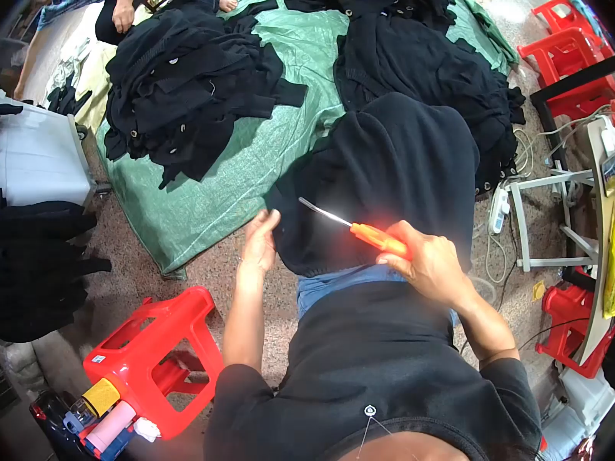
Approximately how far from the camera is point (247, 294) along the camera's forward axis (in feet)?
1.342

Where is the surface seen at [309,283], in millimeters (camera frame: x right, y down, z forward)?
(5, 98, 429)

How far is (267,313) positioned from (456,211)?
2.272 feet

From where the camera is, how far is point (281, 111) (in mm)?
718

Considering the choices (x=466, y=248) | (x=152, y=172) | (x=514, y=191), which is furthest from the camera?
(x=152, y=172)

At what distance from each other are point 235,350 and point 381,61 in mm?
844

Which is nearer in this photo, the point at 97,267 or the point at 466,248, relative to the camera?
the point at 466,248

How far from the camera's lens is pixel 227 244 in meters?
0.802

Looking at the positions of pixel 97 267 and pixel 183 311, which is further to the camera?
pixel 97 267

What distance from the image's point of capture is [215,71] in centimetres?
52.1

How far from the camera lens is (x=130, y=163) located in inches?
30.40

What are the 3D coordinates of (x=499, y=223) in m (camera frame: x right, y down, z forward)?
(0.701, -0.031, 0.655)

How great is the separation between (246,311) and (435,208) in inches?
14.88

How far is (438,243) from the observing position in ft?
0.913

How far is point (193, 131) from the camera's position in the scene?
0.616 metres

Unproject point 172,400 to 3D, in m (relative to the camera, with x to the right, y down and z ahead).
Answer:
(-0.757, 0.951, 0.904)

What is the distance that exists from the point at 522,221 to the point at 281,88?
1001mm

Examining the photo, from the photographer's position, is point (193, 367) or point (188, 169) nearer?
point (188, 169)

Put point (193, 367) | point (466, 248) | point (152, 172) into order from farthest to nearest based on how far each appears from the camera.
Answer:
point (193, 367)
point (152, 172)
point (466, 248)

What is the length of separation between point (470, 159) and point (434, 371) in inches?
13.96

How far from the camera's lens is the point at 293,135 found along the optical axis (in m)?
0.733

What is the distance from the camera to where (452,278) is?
256 millimetres

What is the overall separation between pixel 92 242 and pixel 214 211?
32.59 inches
